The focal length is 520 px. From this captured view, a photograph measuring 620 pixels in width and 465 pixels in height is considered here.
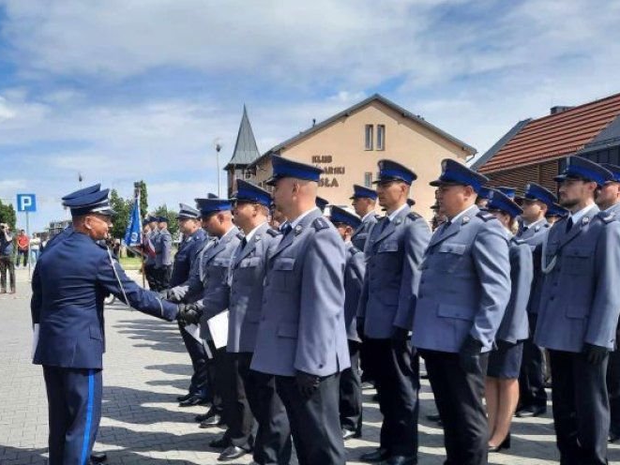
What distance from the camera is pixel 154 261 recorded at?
36.3 ft

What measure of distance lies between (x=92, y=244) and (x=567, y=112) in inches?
1151

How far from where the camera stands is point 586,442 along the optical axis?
148 inches

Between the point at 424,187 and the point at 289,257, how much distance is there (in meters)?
37.2

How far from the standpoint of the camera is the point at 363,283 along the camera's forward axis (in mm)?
5085

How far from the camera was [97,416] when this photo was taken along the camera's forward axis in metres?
3.40

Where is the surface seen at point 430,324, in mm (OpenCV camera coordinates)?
(825, 637, 3690)

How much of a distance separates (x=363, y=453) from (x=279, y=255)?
2393mm

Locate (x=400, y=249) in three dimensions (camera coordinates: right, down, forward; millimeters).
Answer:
(759, 147, 4495)

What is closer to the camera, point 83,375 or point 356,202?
point 83,375

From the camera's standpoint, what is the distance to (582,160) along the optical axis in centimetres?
409

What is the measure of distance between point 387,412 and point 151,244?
8.05m

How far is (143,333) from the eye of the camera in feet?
34.4

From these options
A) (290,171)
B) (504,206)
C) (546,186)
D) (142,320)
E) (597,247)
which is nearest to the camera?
(290,171)

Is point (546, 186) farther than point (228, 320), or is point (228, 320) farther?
point (546, 186)

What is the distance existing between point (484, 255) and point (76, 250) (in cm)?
272

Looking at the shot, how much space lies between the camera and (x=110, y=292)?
3.43 metres

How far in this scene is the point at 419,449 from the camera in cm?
476

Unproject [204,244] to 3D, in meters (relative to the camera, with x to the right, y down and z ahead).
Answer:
(-1.26, 0.14, 6.08)

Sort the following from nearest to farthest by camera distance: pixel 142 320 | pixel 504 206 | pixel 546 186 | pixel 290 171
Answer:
pixel 290 171 < pixel 504 206 < pixel 142 320 < pixel 546 186

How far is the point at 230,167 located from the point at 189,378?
48.0 meters

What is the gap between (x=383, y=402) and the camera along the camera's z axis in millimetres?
4451

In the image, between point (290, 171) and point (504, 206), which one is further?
point (504, 206)
